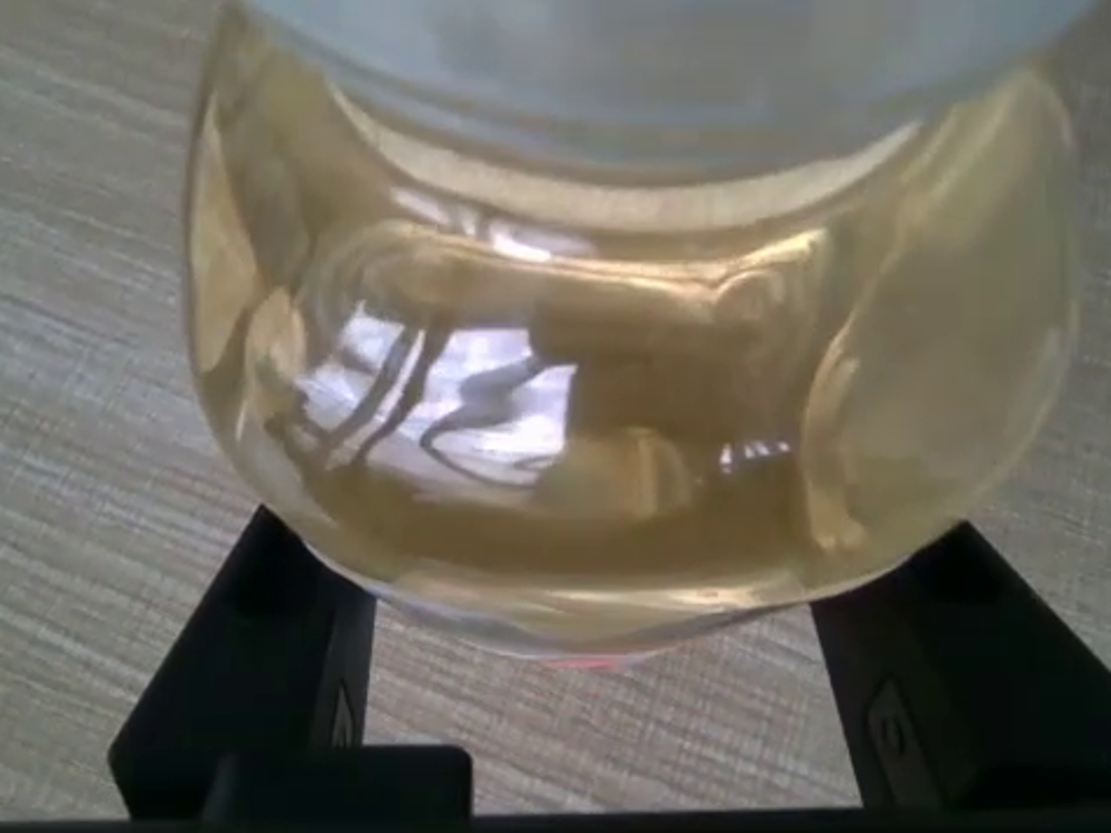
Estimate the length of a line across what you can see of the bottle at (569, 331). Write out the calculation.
Actual size ≈ 23.1 cm
Edge pixels: (190, 331), (1072, 331)
Size in pixels = 1072 - 190 = 882 px
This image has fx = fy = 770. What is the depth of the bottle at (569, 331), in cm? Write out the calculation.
Depth = focal length * actual size / size in pixels = 770 * 23.1 / 882 = 20.2 cm
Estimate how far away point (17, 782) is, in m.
0.169
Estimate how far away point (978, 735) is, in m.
0.065
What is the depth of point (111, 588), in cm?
18.2
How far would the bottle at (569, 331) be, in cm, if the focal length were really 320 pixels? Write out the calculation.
Depth = focal length * actual size / size in pixels = 320 * 23.1 / 882 = 8.4 cm
